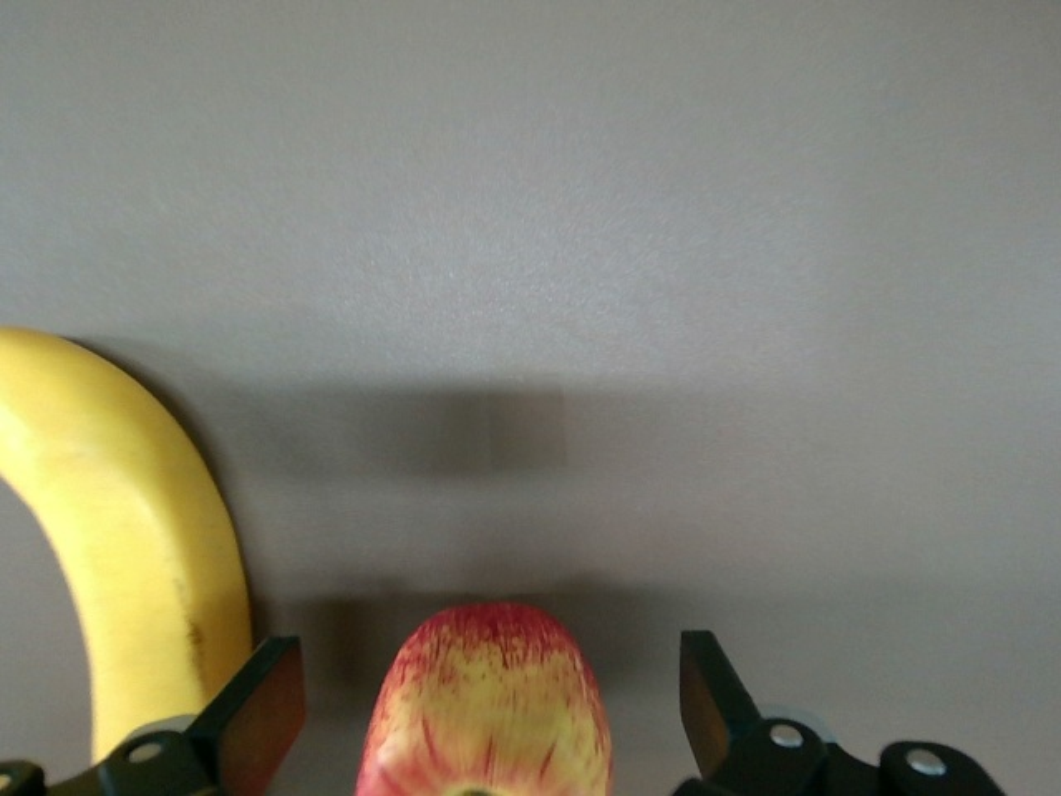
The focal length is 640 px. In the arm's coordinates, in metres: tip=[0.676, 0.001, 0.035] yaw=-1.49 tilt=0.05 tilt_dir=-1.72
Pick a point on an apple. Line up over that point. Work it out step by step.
Apple: pixel (484, 715)
Going straight down, the gripper lands at: (496, 610)
Error right in the picture ≈ -0.003 m
Error up in the picture ≈ -0.013 m
Picture right, in the arm's axes = (cos(yaw), sin(yaw)) = (cos(-1.49), sin(-1.49)) = (0.081, -0.997)
Picture up, in the arm's axes = (-sin(yaw), cos(yaw)) = (0.997, 0.081)
Move = error right · picture right + error up · picture up = -0.003 · (0.081, -0.997) + (-0.013) · (0.997, 0.081) = (-0.013, 0.002) m
Target = tip + move = (0.676, 0.001) + (-0.013, 0.002) = (0.663, 0.003) m
Length of the move = √((-0.013)² + 0.002²) = 0.013 m
Lined up already (within 0.02 m)? 0.013 < 0.02, so yes
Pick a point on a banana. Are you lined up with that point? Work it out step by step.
Banana: pixel (135, 531)
Going straight down, the gripper lands at: (496, 610)
Error right in the picture ≈ -0.094 m
Error up in the picture ≈ 0.030 m
Picture right, in the arm's axes = (cos(yaw), sin(yaw)) = (cos(-1.49), sin(-1.49)) = (0.081, -0.997)
Picture up, in the arm's axes = (-sin(yaw), cos(yaw)) = (0.997, 0.081)
Move = error right · picture right + error up · picture up = -0.094 · (0.081, -0.997) + 0.030 · (0.997, 0.081) = (0.022, 0.096) m
Target = tip + move = (0.676, 0.001) + (0.022, 0.096) = (0.698, 0.097) m
Length of the move = √(0.022² + 0.096²) = 0.098 m
Lined up (within 0.02 m)? 0.098 ≥ 0.02, so no
